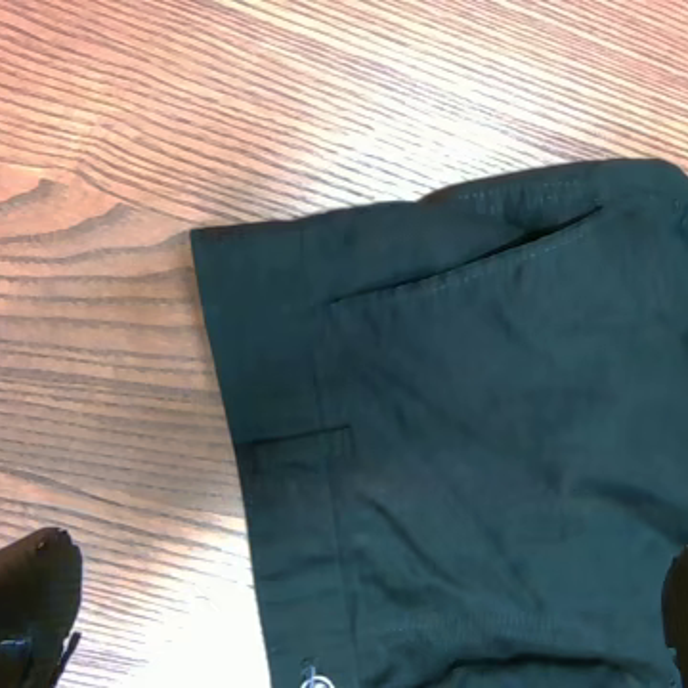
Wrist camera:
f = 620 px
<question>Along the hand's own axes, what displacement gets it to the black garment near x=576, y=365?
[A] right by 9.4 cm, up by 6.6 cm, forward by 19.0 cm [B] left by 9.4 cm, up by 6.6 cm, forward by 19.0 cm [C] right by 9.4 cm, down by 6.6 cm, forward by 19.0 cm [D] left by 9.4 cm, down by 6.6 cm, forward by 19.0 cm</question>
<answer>[C]</answer>
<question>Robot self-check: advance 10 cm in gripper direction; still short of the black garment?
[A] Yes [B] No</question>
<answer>[A]</answer>
